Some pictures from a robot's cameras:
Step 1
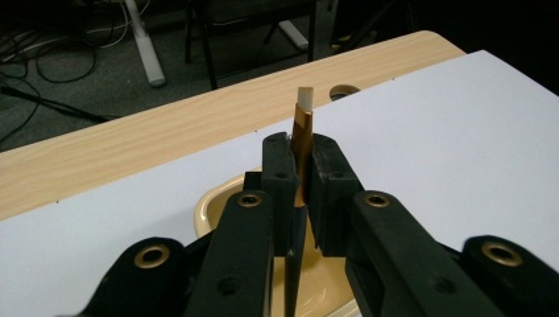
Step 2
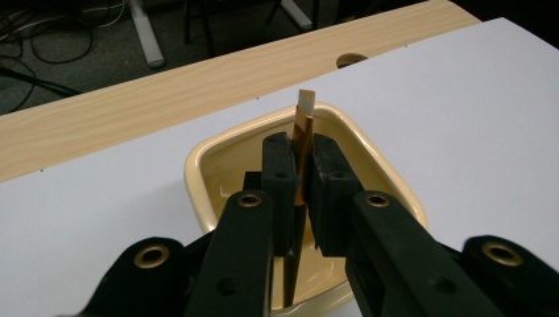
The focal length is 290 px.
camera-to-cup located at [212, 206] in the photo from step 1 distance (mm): 148
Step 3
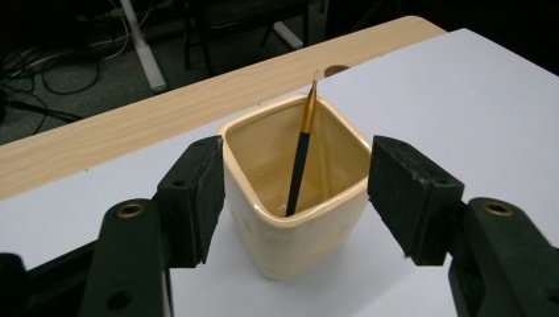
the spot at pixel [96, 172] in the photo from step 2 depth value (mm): 237
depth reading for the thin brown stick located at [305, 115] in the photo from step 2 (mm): 97
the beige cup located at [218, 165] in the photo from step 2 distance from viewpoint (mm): 137
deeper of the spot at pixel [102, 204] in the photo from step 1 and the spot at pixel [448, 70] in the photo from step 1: spot at pixel [448, 70] in the photo from step 1
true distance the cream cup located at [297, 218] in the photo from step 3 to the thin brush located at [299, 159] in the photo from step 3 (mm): 56
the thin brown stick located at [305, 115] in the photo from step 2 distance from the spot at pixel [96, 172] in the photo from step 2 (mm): 215
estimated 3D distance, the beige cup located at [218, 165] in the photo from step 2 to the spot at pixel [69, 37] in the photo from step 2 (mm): 1583
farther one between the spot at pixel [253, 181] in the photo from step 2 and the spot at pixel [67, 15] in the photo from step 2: spot at pixel [67, 15] in the photo from step 2
